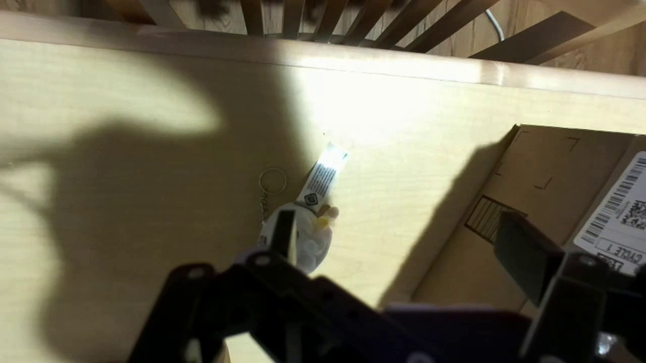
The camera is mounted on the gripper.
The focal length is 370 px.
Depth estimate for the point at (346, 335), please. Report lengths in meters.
0.079
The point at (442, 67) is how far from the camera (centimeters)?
37.5
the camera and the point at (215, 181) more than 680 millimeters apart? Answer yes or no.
no
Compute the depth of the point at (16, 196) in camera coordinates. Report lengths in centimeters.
34.4
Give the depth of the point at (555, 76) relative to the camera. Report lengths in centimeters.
39.8
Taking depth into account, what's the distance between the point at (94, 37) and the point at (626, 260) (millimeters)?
432
